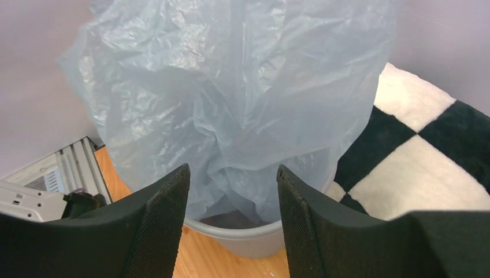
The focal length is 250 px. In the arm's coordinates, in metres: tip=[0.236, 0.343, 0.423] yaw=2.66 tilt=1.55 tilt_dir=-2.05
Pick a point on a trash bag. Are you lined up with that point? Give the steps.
Trash bag: pixel (223, 86)
Spot straight below the gripper: (248, 238)
Error right in the image ≈ -0.005 m
Error up in the image ≈ 0.053 m
Image right, in the arm's axes = (cos(yaw), sin(yaw)) = (cos(2.66), sin(2.66)) = (-0.886, 0.463)
Image up, in the arm's axes = (-sin(yaw), cos(yaw)) = (-0.463, -0.886)
Move = error right × image right + error up × image up = -0.005 × (-0.886, 0.463) + 0.053 × (-0.463, -0.886) = (-0.020, -0.049) m
New position = tip + move = (0.236, 0.343) + (-0.020, -0.049) = (0.216, 0.294) m
Length of the move = √((-0.020)² + (-0.049)²) = 0.053 m
Lined up (within 0.02 m)? 0.053 ≥ 0.02, so no
